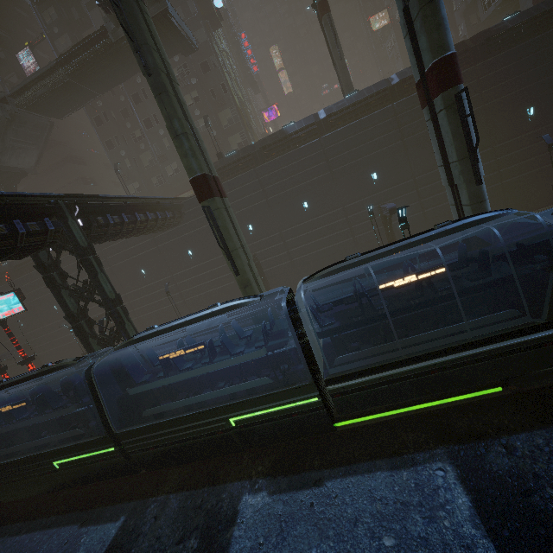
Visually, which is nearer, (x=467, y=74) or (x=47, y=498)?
(x=47, y=498)

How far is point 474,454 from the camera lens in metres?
7.97

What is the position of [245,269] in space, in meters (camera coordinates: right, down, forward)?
(-1.48, -0.35, 13.32)

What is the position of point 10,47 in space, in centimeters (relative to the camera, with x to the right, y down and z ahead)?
(-3564, -3078, 3709)

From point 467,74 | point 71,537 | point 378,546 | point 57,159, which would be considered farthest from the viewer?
point 57,159

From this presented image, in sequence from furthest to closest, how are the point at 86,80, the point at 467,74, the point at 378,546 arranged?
1. the point at 86,80
2. the point at 467,74
3. the point at 378,546

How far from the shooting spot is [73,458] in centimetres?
1120

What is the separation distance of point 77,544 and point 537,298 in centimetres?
1809

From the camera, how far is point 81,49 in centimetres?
2417

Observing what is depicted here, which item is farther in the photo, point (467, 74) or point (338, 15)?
point (338, 15)

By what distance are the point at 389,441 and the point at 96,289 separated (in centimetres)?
1489

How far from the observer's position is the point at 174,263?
91.6 ft

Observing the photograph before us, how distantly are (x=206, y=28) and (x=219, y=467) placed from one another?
4219 centimetres

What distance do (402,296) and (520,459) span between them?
5.18 m

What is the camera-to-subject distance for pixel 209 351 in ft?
31.6

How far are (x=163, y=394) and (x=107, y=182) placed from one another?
140 feet

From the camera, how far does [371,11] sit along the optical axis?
5800 cm

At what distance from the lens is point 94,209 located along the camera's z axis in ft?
51.1

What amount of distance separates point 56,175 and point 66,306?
34.0m

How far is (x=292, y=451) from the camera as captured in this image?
10562 millimetres

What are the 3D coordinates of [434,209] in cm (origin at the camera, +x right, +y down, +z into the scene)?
(1319, -560, 2312)

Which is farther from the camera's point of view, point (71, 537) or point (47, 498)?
point (47, 498)

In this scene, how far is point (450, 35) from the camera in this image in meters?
9.80
